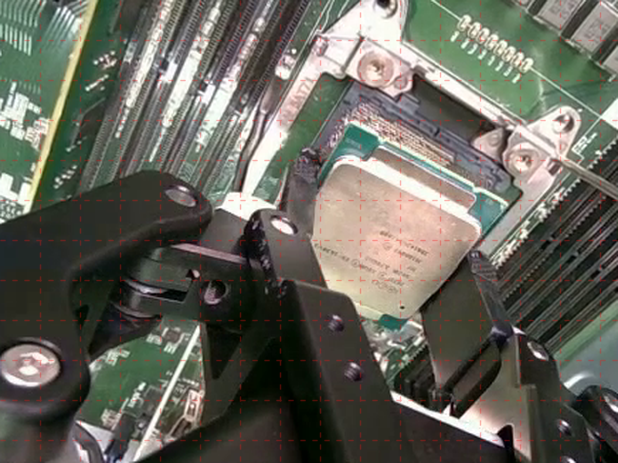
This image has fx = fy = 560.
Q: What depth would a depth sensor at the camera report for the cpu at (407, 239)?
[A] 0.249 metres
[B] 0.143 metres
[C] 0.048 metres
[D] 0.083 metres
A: [B]
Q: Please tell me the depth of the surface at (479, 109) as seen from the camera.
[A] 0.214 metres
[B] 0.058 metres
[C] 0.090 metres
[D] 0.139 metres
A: [D]
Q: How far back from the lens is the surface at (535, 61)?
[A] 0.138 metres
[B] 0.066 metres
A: [A]
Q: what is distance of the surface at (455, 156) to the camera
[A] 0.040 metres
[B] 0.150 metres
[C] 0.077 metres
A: [B]
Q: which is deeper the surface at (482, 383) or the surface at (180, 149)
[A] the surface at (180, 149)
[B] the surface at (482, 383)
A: [A]
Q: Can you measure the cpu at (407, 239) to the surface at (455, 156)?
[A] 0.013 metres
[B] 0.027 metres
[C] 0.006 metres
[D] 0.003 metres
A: [B]
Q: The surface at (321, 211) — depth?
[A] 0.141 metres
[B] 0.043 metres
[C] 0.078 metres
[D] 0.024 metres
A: [A]
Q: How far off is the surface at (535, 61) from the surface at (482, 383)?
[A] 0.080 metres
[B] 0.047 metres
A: [A]
